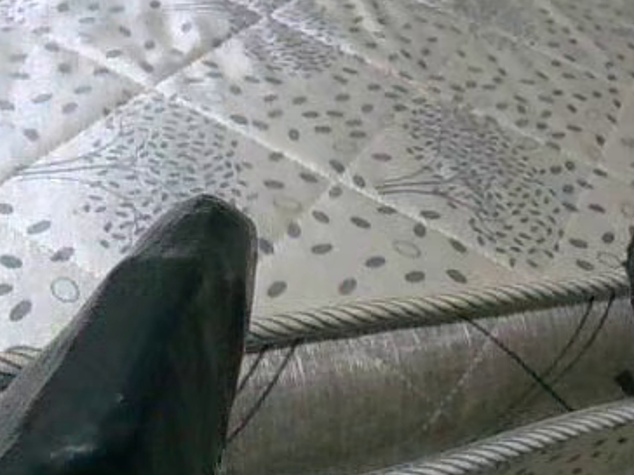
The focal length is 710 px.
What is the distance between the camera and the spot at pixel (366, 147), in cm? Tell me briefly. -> Measured from the camera, the spot at pixel (366, 147) is 34.2cm away.
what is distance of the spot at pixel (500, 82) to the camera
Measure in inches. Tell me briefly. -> From the lens, the spot at pixel (500, 82) is about 16.1in away.
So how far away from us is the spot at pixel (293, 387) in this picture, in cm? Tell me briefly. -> Relative to the camera, the spot at pixel (293, 387) sits at a depth of 25.9cm.
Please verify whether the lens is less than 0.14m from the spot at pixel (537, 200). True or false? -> false
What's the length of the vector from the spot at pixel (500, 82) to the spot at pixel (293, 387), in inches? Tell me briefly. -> The spot at pixel (500, 82) and the spot at pixel (293, 387) sit about 9.3in from each other.
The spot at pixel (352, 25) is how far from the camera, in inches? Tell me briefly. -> The range from the camera to the spot at pixel (352, 25) is 16.6in.
